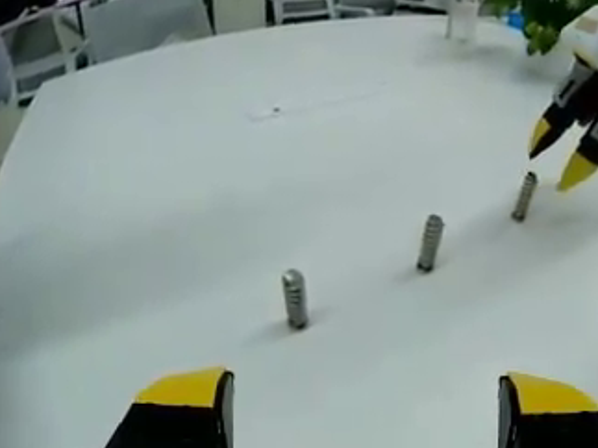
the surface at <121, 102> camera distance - 0.692 m
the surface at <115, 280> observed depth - 0.350 m
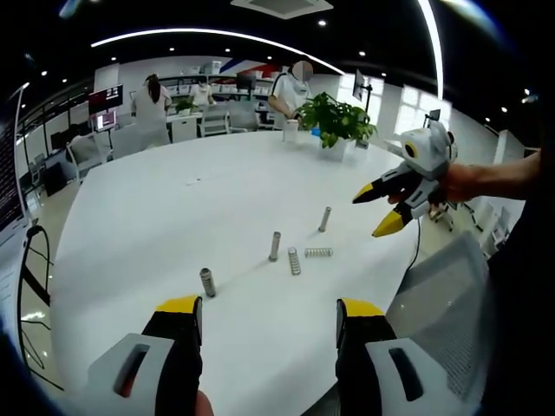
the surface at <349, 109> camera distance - 0.689 m
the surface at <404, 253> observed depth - 0.354 m
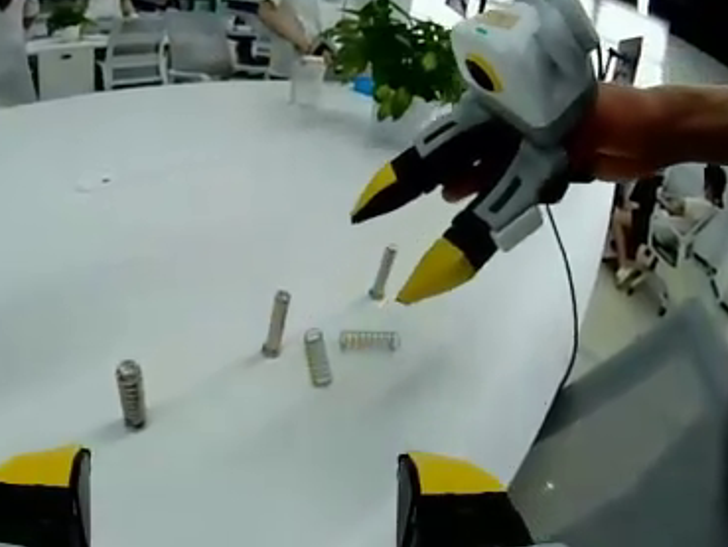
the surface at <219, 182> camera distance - 0.559 m
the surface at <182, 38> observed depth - 1.921 m
